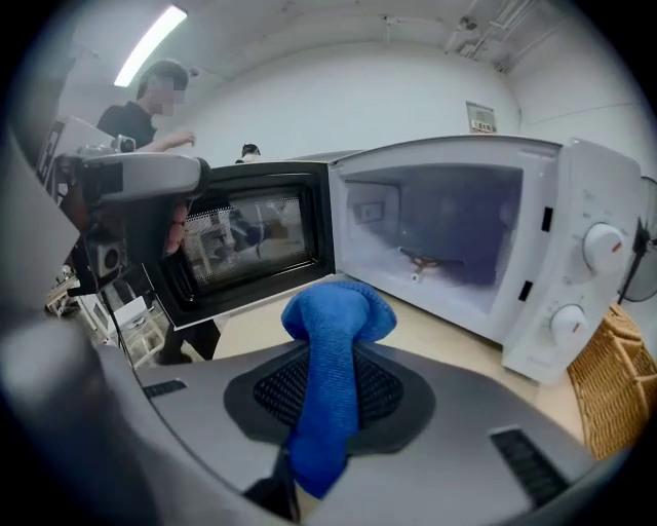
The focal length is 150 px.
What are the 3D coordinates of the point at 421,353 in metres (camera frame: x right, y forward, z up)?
(0.120, 0.174, -0.120)

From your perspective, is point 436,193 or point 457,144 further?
point 436,193

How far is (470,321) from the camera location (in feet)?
0.548

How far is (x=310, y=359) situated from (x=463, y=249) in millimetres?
409

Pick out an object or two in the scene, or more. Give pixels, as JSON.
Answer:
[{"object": "bare roller ring", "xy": [426, 262]}]

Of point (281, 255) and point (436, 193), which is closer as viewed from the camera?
point (281, 255)

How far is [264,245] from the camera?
27.7 cm

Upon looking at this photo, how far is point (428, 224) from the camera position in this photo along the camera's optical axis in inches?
15.36

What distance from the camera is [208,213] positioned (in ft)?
0.674

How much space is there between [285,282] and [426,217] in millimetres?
408

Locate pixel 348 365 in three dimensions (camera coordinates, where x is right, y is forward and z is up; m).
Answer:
(0.011, 0.091, -0.066)

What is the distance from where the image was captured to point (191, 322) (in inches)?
8.39

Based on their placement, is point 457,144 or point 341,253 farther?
point 341,253

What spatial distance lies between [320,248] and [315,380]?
0.264 m

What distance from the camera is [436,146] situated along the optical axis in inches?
5.38

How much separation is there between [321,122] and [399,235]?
6.319ft

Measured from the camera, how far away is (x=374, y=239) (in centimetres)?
42.1

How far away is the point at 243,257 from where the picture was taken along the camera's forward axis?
0.261m
